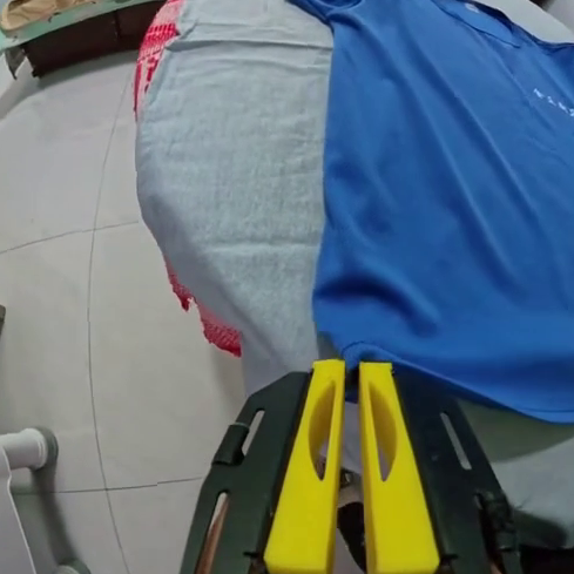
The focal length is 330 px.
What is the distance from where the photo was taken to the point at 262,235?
0.806 feet

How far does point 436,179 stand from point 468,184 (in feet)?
0.13

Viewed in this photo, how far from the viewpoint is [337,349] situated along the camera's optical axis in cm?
21.4

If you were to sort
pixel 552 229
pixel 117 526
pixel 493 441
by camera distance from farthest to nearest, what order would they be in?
pixel 117 526
pixel 552 229
pixel 493 441

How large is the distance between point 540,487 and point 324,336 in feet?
0.76

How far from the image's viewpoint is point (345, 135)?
0.893 feet

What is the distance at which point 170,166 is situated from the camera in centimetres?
26.3

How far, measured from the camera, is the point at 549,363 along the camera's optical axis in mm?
216

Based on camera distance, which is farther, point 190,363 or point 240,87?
point 190,363

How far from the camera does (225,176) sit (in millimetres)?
262

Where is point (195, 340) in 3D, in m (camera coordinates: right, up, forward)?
(-0.291, -0.159, 1.024)

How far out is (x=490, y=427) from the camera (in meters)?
0.20

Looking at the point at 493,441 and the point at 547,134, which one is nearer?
the point at 493,441

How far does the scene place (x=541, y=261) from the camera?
0.871 feet

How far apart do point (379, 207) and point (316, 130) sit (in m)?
0.10

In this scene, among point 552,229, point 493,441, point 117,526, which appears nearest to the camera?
point 493,441

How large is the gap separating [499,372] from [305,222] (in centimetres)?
19.1

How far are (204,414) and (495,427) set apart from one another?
2.945 ft

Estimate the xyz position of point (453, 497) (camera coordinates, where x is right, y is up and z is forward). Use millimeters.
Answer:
(38, -48, 58)

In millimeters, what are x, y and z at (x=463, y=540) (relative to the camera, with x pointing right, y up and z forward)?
(36, -52, 48)

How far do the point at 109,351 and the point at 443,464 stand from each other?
1130 mm

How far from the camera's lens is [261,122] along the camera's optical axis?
28.7cm

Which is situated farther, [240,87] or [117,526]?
[117,526]
